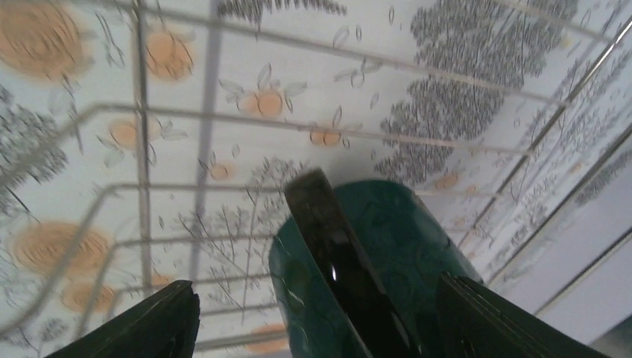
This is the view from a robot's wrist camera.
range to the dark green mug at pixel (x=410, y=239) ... 13.8 centimeters
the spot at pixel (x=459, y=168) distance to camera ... 20.6 centimeters
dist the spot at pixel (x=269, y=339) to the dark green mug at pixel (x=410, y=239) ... 19.5 centimeters
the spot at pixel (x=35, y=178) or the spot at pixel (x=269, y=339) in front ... The spot at pixel (x=35, y=178)
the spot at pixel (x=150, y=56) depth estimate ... 11.8 centimeters
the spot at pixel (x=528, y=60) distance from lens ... 16.8 centimeters
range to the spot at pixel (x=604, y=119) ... 21.8 centimeters
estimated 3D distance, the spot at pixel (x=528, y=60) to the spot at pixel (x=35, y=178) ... 24.2 centimeters
